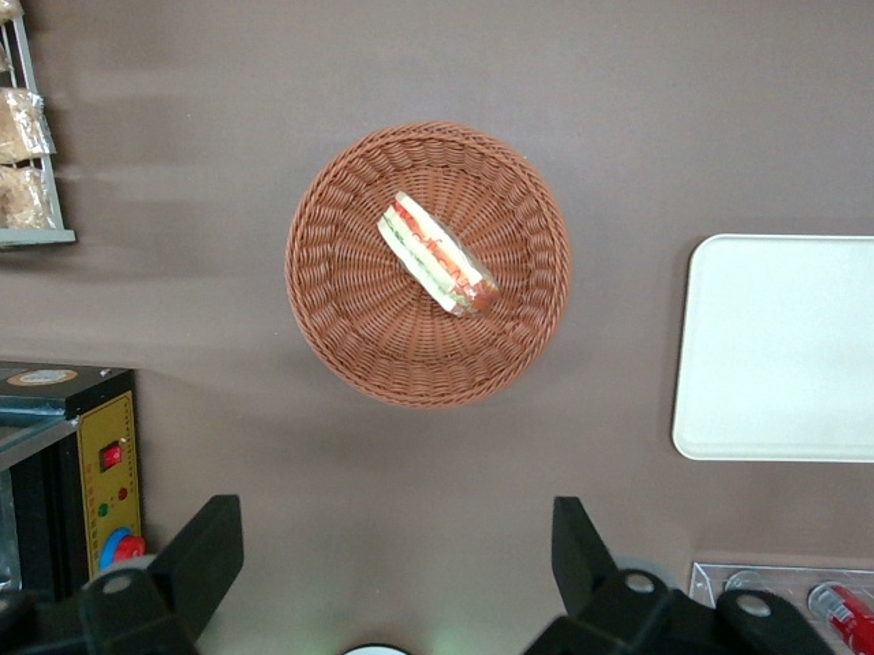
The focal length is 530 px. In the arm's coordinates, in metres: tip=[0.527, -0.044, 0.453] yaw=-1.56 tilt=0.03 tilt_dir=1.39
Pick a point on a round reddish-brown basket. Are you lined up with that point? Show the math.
Round reddish-brown basket: pixel (369, 319)
Spot straight below the gripper: (437, 318)
Offset right in the picture ~ -0.076 m
Offset up in the picture ~ -0.001 m
Picture right, in the arm's axes = (cos(yaw), sin(yaw)) = (cos(-1.56), sin(-1.56)) = (0.011, -1.000)
Picture up, in the arm's axes = (-sin(yaw), cos(yaw)) = (1.000, 0.011)
Move = offset right * picture right + offset up * picture up = -0.076 * (0.011, -1.000) + (-0.001) * (1.000, 0.011) = (-0.002, 0.076) m
Goal = tip + move = (0.527, -0.044) + (-0.002, 0.076) = (0.525, 0.032) m
Distance to move = sqrt((-0.002)**2 + 0.076**2) = 0.076 m
Lined up (within 0.02 m)? 0.076 >= 0.02, so no
